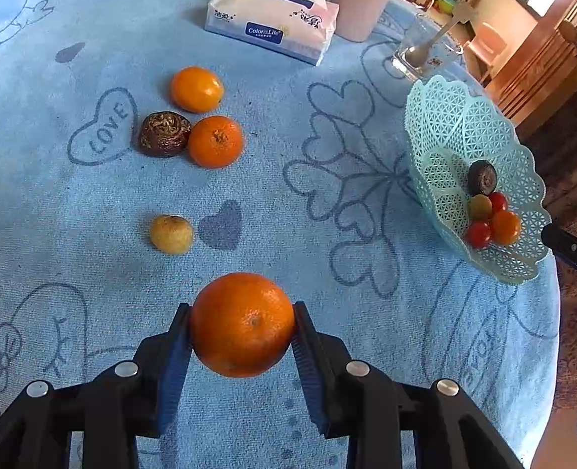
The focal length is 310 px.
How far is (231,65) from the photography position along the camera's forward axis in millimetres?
257

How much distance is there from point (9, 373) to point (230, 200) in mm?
207

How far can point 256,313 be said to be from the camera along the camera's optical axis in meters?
0.098

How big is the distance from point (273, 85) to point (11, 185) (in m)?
0.246

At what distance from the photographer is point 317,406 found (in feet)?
0.238

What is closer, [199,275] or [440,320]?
[199,275]

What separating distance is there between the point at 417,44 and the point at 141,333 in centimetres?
40.3

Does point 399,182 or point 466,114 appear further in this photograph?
point 466,114

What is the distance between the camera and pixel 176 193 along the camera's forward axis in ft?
0.679

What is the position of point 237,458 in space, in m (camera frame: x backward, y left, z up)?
(-0.157, 0.027, -0.143)

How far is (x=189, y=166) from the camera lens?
0.216 m

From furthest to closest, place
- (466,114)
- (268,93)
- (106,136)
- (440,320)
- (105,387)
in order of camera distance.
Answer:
1. (466,114)
2. (268,93)
3. (440,320)
4. (106,136)
5. (105,387)

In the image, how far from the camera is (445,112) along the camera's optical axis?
292 mm

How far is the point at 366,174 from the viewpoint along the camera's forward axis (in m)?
0.257

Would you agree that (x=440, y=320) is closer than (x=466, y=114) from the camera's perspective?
Yes

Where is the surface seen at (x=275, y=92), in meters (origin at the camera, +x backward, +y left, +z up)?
(-0.259, 0.009, 0.129)

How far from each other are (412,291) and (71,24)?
452 mm

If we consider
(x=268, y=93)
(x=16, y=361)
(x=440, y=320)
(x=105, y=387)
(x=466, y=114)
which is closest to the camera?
(x=105, y=387)

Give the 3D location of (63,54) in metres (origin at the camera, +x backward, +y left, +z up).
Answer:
(-0.211, 0.222, 0.188)

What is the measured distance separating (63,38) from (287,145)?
28.1 centimetres

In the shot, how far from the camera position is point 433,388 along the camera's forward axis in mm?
71

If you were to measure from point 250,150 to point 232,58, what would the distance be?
110mm

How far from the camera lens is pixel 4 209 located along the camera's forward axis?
15.9 centimetres
